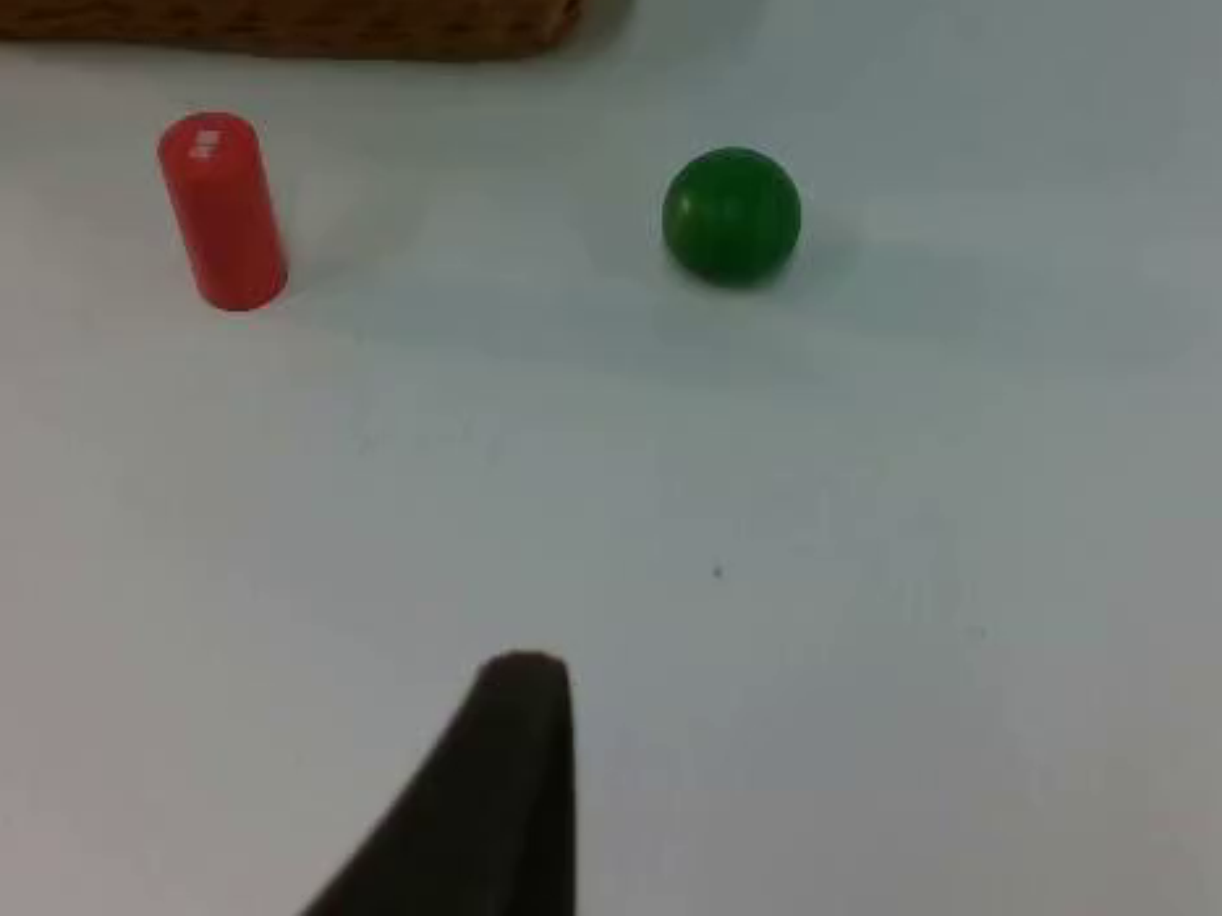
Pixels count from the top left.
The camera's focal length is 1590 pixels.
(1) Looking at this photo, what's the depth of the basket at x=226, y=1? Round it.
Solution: 22 in
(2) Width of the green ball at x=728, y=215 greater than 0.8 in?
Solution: yep
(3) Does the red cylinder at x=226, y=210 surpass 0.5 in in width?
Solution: yep
